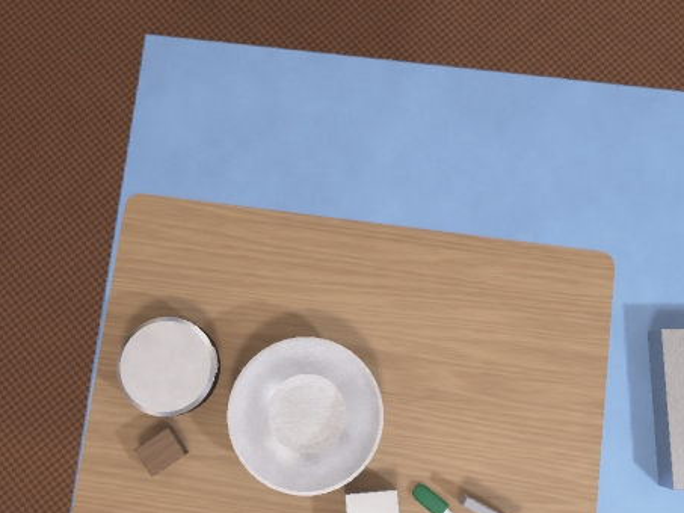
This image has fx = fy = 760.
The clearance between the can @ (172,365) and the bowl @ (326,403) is 2.1 cm.
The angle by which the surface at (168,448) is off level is 1°.
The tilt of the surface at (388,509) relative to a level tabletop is 0°.
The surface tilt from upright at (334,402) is 87°.
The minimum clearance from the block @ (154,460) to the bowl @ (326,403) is 4.9 cm.
